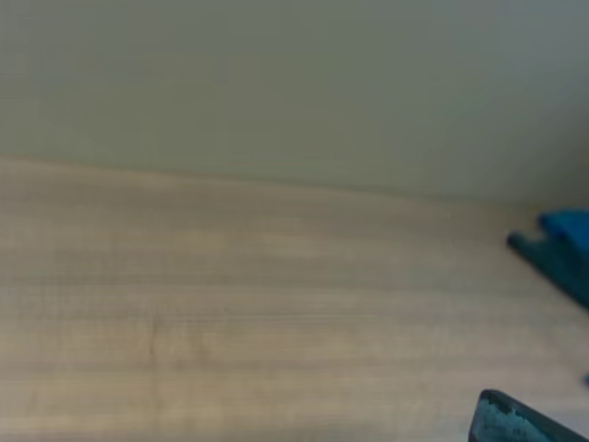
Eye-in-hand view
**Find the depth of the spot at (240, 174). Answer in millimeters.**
649 millimeters

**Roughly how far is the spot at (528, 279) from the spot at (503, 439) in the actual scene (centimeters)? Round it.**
57 centimeters

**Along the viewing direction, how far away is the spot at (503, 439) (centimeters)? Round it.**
9 centimeters

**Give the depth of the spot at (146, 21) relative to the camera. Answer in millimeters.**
514 millimeters

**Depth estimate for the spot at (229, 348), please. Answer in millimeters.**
368 millimeters

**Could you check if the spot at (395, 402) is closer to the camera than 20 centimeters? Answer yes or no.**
no

